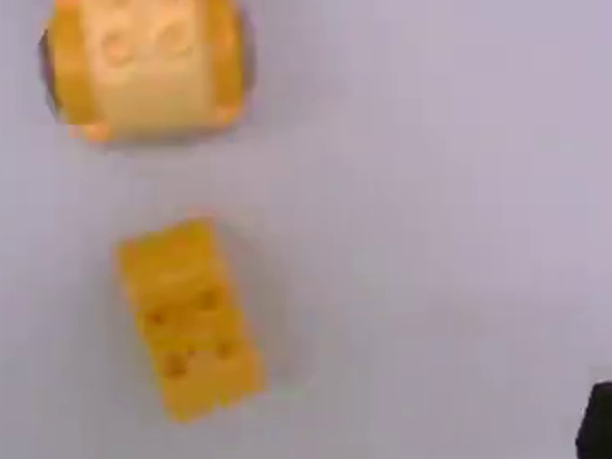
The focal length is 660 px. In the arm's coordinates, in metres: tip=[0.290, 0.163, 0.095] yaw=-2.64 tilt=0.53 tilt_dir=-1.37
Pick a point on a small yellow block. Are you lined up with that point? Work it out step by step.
Small yellow block: at (188, 320)
Where the gripper would land: (216, 316)
Error right in the picture: about -0.009 m
Error up in the picture: about -0.001 m
Picture right, in the arm's axes = (cos(yaw), sin(yaw)) = (cos(-2.64), sin(-2.64)) = (-0.877, -0.481)
Picture up, in the arm's axes = (-sin(yaw), cos(yaw)) = (0.481, -0.877)
Move = error right * picture right + error up * picture up = -0.009 * (-0.877, -0.481) + (-0.001) * (0.481, -0.877) = (0.007, 0.005) m
Target = tip + move = (0.290, 0.163) + (0.007, 0.005) = (0.297, 0.168) m
Length of the move = sqrt(0.007^2 + 0.005^2) = 0.009 m
Lined up (within 0.02 m)? 0.009 < 0.02, so yes
